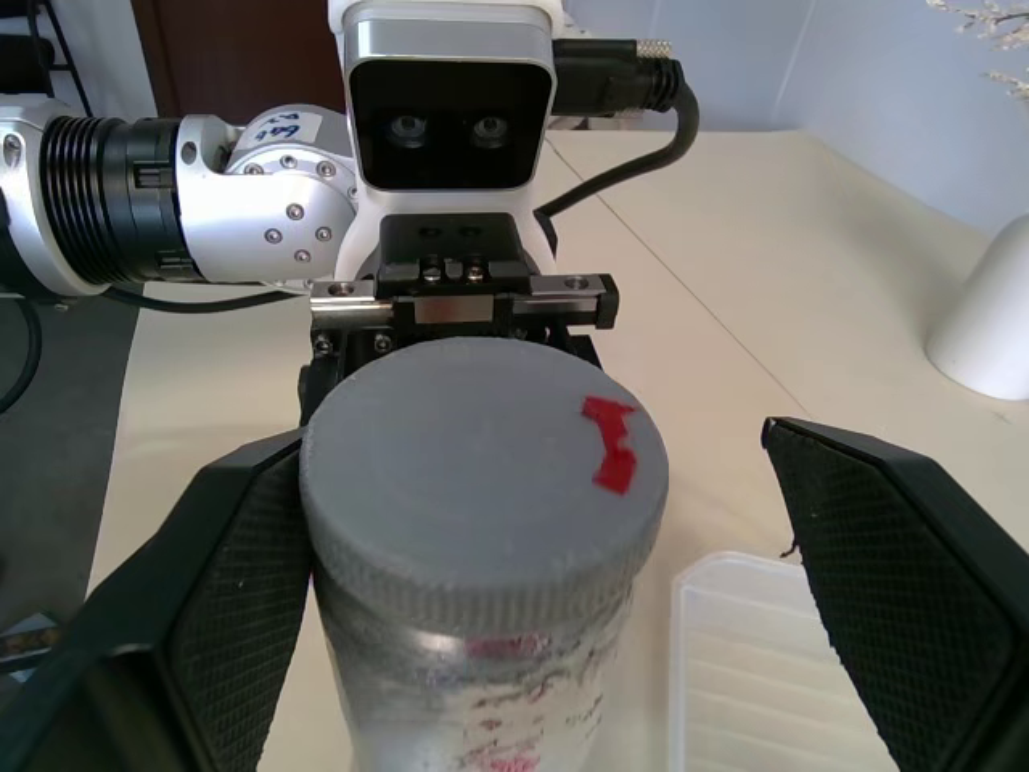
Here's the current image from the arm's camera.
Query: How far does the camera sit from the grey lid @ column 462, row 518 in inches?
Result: 3.0 in
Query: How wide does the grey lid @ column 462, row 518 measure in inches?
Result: 1.8 in
